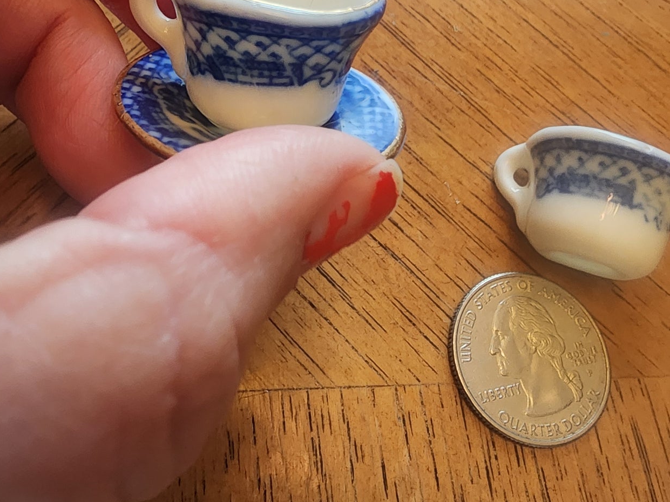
<question>what depth is the silver coin at x=528, y=360 at
A. 13.0 cm B. 7.0 cm</question>
<answer>A</answer>
<question>How far apart are the miniature teacup at x=258, y=31 and the silver coin at x=528, y=360 in real space, point to point?
A. 8.9 cm B. 14.1 cm C. 5.6 cm</question>
<answer>C</answer>
<question>Depth of the miniature teacup at x=258, y=31 from the viewer?
A. 22.0 cm B. 11.2 cm</question>
<answer>B</answer>
<question>Depth of the miniature saucer from the viewer?
A. 8.4 cm B. 12.2 cm</question>
<answer>B</answer>
